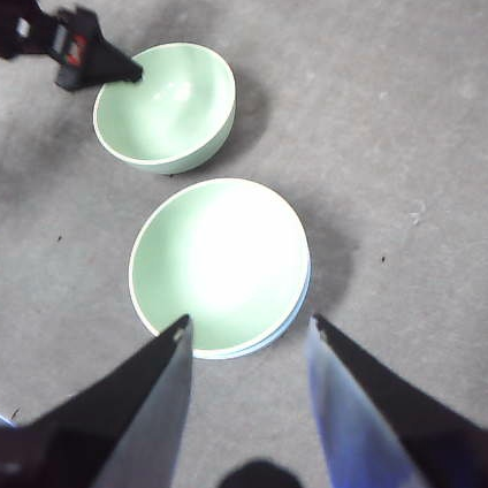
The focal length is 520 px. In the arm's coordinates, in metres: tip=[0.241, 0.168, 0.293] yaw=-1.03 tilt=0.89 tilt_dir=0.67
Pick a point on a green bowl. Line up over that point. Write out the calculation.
Green bowl: pixel (165, 124)
Where the gripper would land: (308, 452)
Gap right in the image ≈ -0.130 m
Gap up in the image ≈ 0.303 m
Image right, in the arm's axes = (cos(yaw), sin(yaw)) = (cos(-1.03), sin(-1.03)) = (0.515, -0.857)
Image up, in the arm's axes = (-sin(yaw), cos(yaw)) = (0.857, 0.515)
Move = gap right × image right + gap up × image up = -0.130 × (0.515, -0.857) + 0.303 × (0.857, 0.515) = (0.193, 0.267) m
Goal = tip + move = (0.241, 0.168) + (0.193, 0.267) = (0.434, 0.435) m
Distance to move = √(0.193² + 0.267²) = 0.329 m
Already lined up (within 0.02 m)? 0.329 ≥ 0.02, so no
